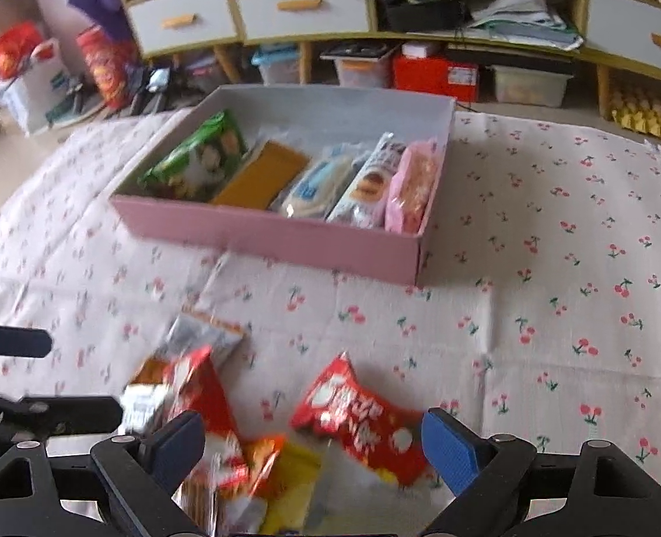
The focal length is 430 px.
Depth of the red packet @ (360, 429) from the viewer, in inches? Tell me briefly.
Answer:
Estimated at 7.9 in.
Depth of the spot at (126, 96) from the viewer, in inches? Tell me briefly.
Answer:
Estimated at 54.2 in.
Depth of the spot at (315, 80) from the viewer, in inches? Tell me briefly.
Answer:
Estimated at 48.9 in.
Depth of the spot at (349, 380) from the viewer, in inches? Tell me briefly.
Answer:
Estimated at 8.7 in.
